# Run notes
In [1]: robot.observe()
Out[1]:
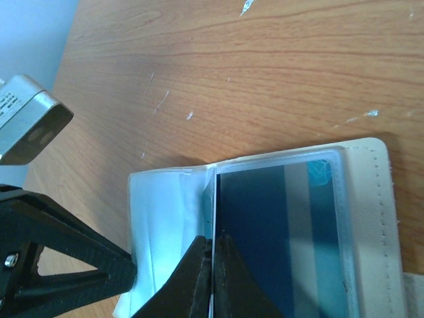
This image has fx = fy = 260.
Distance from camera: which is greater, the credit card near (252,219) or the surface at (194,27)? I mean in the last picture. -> the surface at (194,27)
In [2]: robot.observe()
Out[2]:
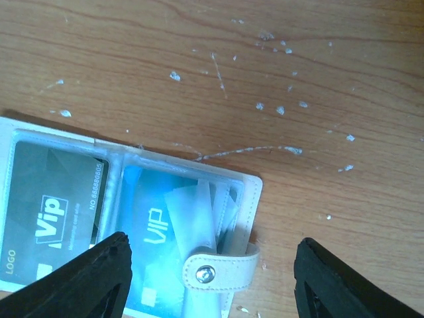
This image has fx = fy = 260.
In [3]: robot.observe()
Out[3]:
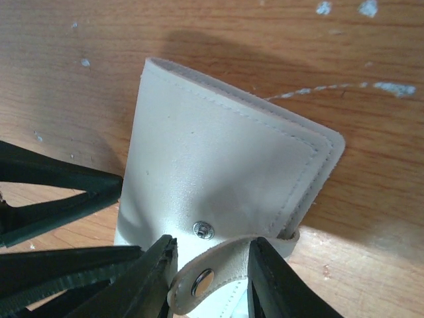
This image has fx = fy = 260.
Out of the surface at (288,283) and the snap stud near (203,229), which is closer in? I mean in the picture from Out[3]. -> the surface at (288,283)
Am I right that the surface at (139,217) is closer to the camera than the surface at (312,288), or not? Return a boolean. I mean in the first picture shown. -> false
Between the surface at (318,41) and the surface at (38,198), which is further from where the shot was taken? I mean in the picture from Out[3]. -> the surface at (38,198)
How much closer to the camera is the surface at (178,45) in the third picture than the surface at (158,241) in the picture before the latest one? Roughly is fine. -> 4 centimetres
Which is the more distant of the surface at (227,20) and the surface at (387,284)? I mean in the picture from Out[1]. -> the surface at (227,20)
